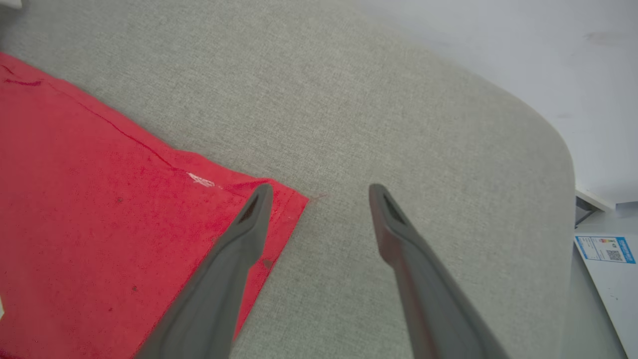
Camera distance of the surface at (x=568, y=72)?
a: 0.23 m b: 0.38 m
b
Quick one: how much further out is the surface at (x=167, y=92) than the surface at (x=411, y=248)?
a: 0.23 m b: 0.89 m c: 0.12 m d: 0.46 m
c
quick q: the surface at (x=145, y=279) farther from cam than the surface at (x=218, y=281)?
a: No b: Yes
b
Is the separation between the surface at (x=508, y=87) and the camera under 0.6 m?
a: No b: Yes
b
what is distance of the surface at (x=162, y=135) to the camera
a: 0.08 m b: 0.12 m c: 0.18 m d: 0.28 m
c
